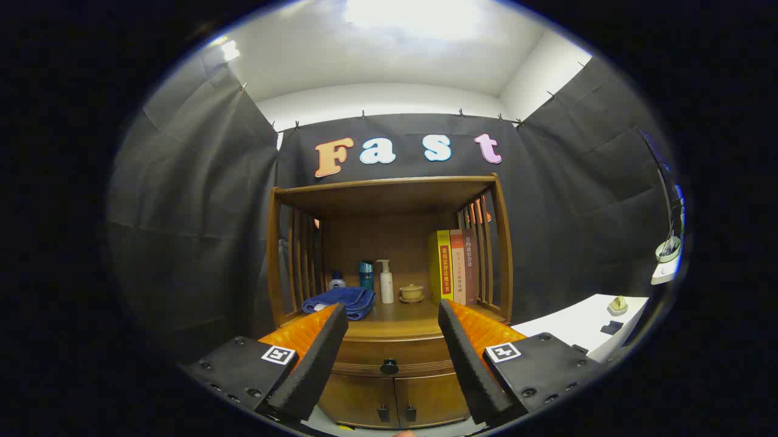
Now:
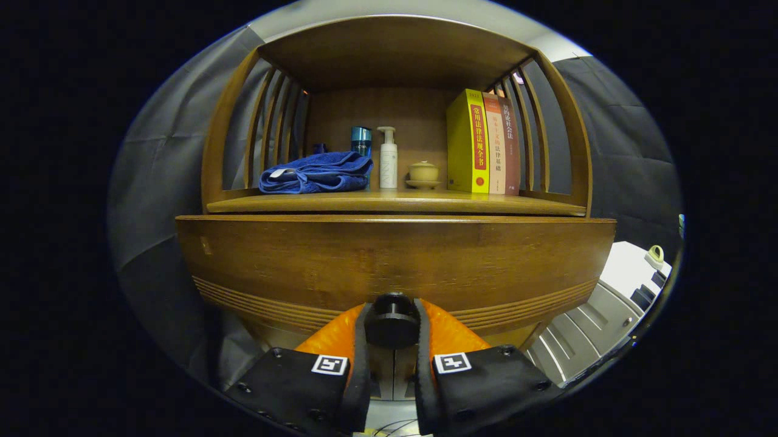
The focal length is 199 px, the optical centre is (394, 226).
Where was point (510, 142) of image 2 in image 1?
[469, 269]
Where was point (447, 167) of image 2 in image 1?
[429, 284]
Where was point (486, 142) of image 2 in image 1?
[451, 274]
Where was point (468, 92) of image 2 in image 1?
[438, 233]
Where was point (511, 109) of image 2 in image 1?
[472, 239]
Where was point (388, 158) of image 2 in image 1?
[386, 284]
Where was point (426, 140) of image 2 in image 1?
[414, 260]
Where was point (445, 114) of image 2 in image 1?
[425, 241]
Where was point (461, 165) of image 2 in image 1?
[437, 286]
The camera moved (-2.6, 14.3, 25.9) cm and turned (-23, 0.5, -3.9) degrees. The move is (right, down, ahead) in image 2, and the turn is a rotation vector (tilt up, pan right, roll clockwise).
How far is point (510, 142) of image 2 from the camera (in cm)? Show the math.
Same point in image 1: (469, 269)
Lens distortion: too large to triangulate
Depth by eye ≈ 34.8 cm
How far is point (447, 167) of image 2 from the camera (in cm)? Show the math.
Same point in image 1: (429, 284)
Lens distortion: too large to triangulate
Depth by eye ≈ 52.9 cm
